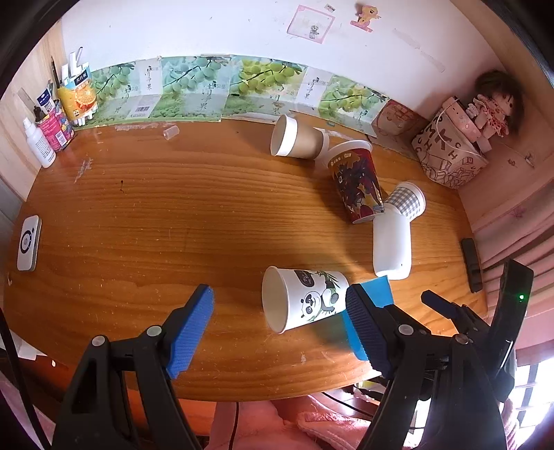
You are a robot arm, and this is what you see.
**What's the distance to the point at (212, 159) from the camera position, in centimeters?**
31.3

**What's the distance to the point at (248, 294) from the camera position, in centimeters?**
24.9

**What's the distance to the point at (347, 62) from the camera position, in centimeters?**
32.1

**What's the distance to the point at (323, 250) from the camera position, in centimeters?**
29.7

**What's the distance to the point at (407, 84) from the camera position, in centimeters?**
34.4

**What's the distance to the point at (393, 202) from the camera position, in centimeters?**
30.6

